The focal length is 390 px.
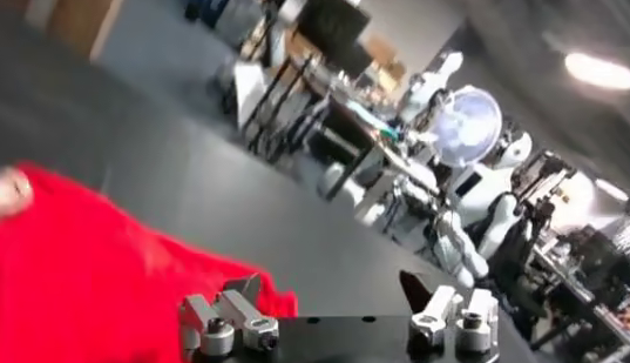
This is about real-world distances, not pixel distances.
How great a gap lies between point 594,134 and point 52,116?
723.9 centimetres

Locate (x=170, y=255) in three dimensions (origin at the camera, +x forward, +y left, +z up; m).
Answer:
(0.331, 0.124, -0.064)

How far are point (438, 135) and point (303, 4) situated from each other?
5.326ft

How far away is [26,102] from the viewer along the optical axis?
1.233 ft

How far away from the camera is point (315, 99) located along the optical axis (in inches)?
88.66

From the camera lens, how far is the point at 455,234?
1.722 metres

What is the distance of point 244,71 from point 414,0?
442.7cm

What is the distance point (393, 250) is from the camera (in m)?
0.716

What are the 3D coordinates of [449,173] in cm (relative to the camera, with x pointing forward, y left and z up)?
(211.4, -74.3, 4.5)

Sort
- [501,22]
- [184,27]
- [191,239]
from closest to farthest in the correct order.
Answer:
[191,239] → [184,27] → [501,22]

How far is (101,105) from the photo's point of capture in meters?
0.464

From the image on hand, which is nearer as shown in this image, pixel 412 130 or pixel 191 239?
pixel 191 239

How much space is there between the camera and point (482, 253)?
1.859m

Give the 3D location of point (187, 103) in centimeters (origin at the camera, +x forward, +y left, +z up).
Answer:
(289.4, 95.4, 57.7)

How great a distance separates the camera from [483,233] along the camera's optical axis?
192.9 cm

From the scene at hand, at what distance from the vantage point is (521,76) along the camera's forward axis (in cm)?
613.4

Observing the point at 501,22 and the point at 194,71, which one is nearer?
the point at 194,71

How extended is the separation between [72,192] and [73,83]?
0.221 meters

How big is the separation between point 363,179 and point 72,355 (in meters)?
3.077

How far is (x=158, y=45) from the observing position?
3.586m

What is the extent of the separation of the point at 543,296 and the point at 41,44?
155.14 inches

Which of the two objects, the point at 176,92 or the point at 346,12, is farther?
the point at 176,92

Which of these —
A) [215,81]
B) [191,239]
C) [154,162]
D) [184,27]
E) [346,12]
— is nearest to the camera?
[191,239]
